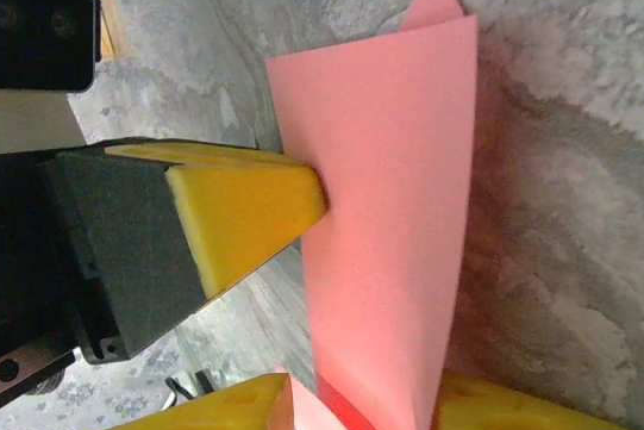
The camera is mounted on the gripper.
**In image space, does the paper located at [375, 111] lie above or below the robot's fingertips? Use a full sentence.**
In the picture, the paper located at [375, 111] is above the robot's fingertips.

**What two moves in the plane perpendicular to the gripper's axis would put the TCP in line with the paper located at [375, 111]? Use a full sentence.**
To line the gripper up with the paper located at [375, 111] in its own frame, it should move 4 millimeters right and 50 millimeters up.

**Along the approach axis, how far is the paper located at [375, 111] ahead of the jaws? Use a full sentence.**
In the gripper's forward direction, the gap from the tips to the paper located at [375, 111] measures 29 millimeters.

